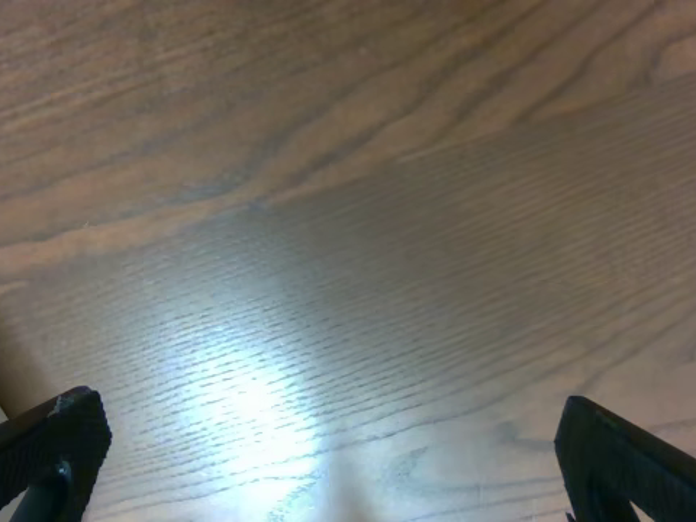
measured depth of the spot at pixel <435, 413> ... 30.3 centimetres
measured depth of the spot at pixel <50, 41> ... 22.2 centimetres
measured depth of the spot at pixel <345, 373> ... 28.8 centimetres
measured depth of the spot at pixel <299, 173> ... 25.3 centimetres
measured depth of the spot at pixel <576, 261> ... 28.6 centimetres
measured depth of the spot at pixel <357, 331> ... 28.2 centimetres
